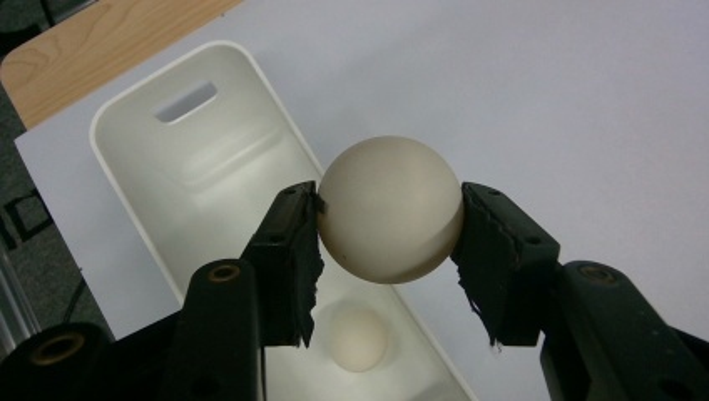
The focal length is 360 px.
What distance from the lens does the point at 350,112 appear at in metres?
0.290

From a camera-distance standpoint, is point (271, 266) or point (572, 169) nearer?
point (271, 266)

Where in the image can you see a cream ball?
(388, 208)

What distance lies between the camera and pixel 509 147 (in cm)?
28.1

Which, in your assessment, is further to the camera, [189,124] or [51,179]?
[51,179]

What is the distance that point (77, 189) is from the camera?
0.946 ft

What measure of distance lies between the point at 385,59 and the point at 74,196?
0.897ft

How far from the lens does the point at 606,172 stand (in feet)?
0.906

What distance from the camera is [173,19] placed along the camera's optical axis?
1.097 ft

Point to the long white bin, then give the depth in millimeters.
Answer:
(169,159), 258 millimeters

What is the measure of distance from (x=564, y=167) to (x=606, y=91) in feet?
0.242

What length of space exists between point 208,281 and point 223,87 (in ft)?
0.641

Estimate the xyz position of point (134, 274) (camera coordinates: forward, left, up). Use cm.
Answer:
(27.7, 16.9, -5.7)

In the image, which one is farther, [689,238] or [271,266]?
[689,238]

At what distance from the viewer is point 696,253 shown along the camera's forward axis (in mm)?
265

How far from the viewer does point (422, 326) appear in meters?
0.172

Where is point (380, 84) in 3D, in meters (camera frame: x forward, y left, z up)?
(0.293, -0.021, 0.094)

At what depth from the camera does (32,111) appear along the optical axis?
0.324 metres

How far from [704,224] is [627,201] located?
56 mm
